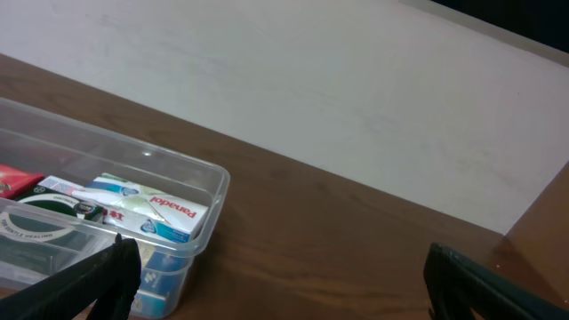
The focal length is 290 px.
Prompt: Side of the container at (54,146) with respect to the end effector: left or right?
1. right
2. left
Response: 2.

Prompt: How far does the TCP still need to travel forward to reach the level of the container at (54,146)?
1. 51 mm
2. 83 mm
3. 219 mm
4. 135 mm
Response: 3.

